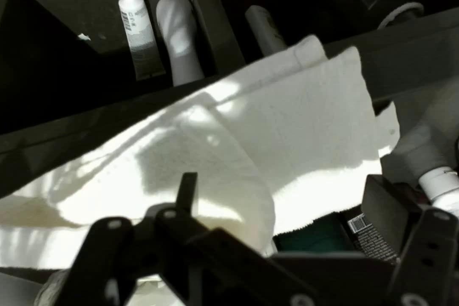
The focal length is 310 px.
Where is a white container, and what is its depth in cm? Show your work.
Location: (136, 16)
Edges: (127, 40), (153, 34)
Span in the image = √((153 - 127)² + (40 - 34)²) = 27 px
Real span ≈ 3.5 cm
Depth = focal length · real span / span in the image = 310 · 3.5 / 27 = 40.2 cm
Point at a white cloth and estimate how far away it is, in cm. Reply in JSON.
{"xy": [277, 133], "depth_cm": 17.3}
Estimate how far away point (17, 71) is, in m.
0.299
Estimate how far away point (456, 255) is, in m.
0.089
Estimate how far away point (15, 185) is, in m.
0.185
